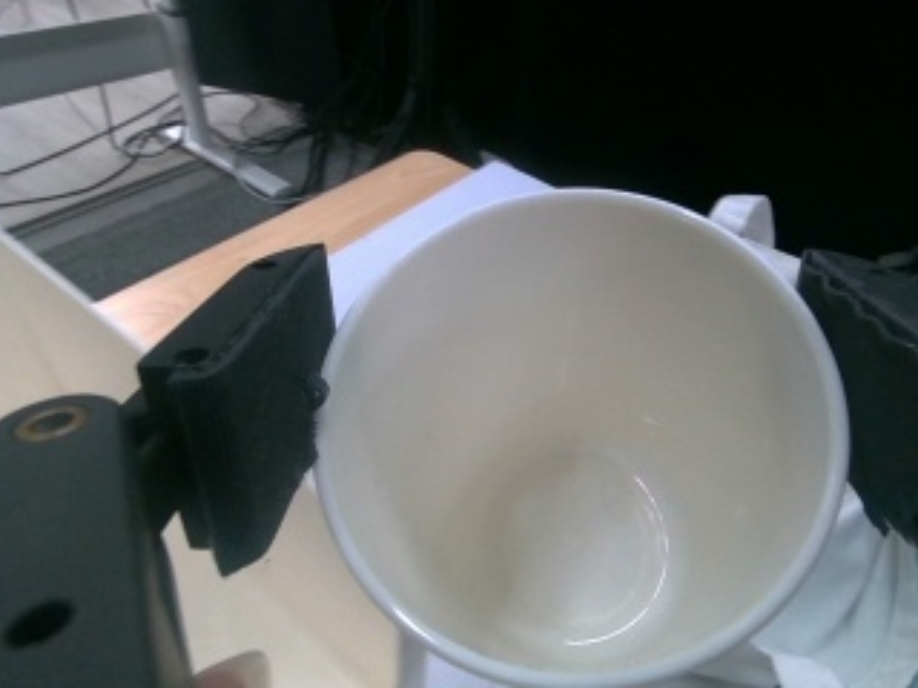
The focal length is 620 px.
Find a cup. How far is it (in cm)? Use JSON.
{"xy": [586, 442], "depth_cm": 13.1}
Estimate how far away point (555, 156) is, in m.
1.486
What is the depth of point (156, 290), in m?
0.477
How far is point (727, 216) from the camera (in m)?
0.415
